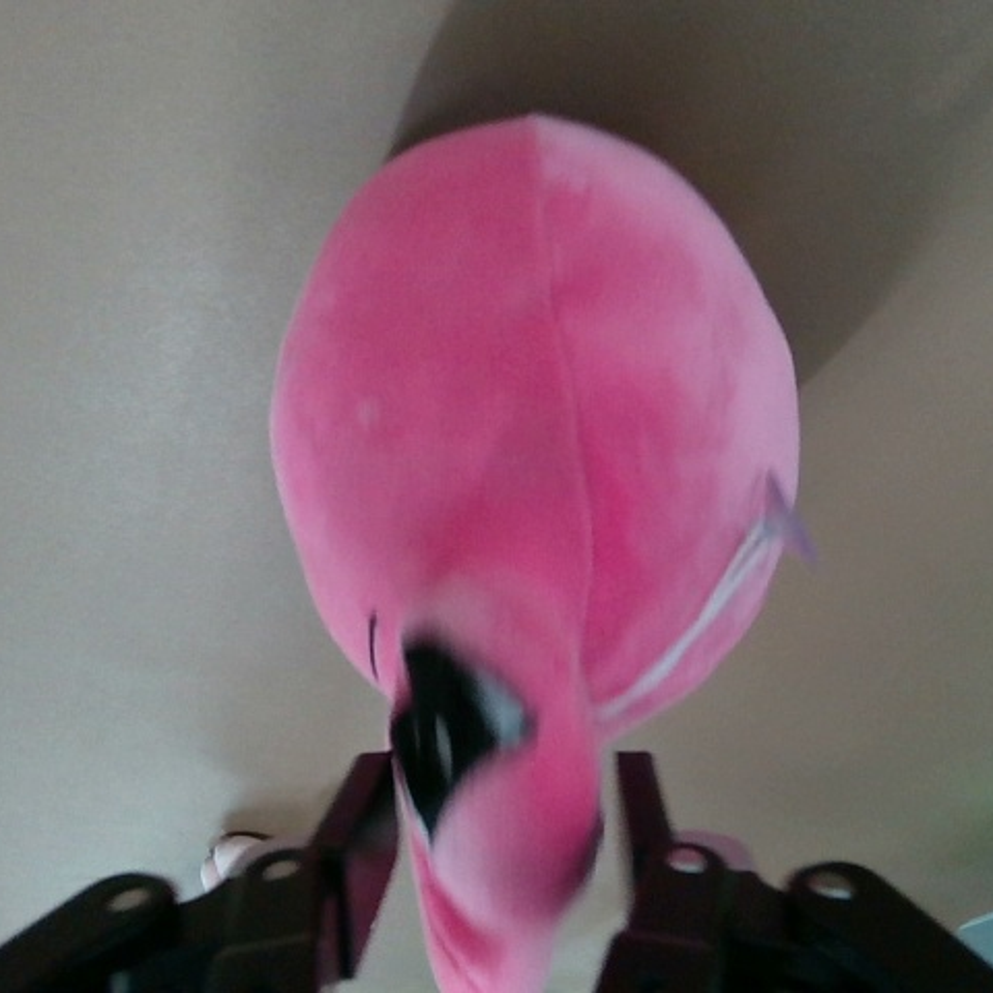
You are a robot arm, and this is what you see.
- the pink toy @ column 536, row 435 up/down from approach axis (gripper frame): up: 73 mm
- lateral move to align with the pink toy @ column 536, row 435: right: 7 mm
